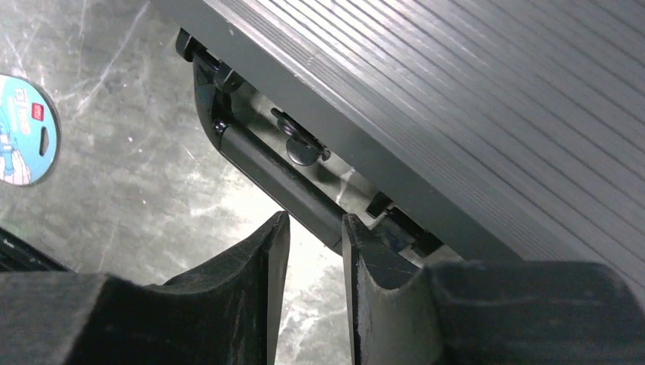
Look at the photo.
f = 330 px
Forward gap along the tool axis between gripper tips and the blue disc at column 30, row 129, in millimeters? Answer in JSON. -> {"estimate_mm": 104}
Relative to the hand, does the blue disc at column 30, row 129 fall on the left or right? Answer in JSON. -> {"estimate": "left"}
